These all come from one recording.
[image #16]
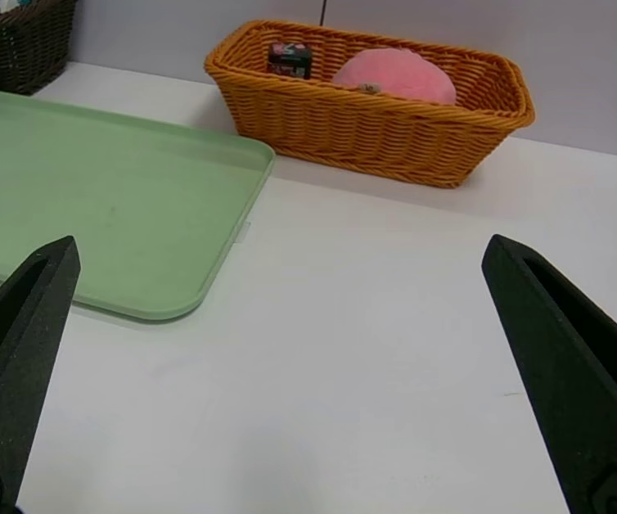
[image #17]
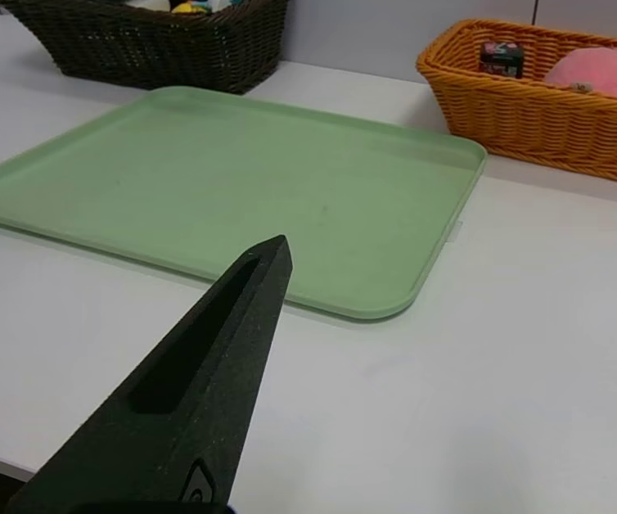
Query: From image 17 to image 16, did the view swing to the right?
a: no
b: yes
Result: b
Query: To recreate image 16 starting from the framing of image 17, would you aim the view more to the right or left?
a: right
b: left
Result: a
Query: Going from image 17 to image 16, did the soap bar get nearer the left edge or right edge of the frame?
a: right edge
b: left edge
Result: b
